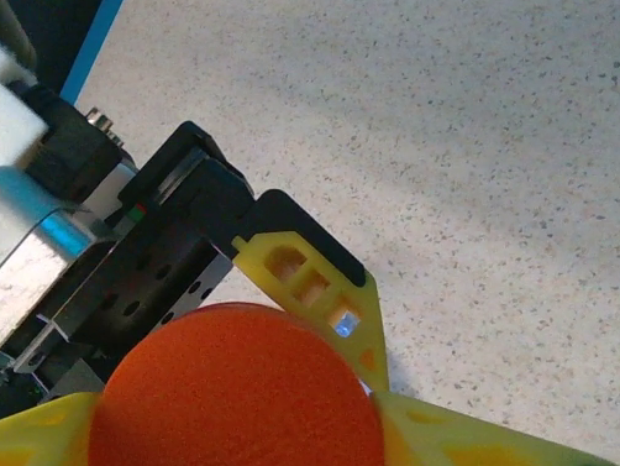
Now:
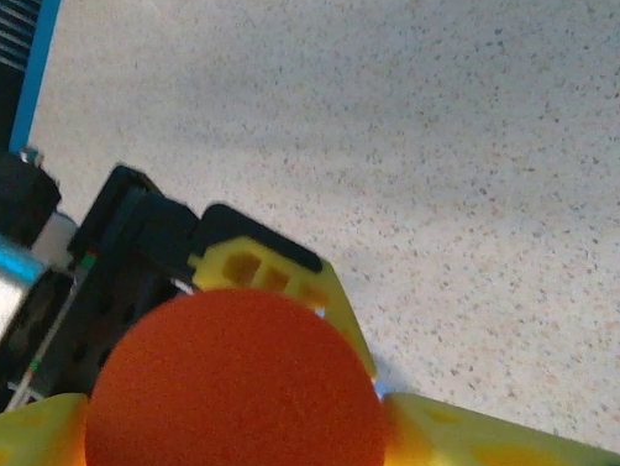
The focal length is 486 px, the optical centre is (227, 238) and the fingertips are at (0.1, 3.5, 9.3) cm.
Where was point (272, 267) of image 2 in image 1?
[315, 270]
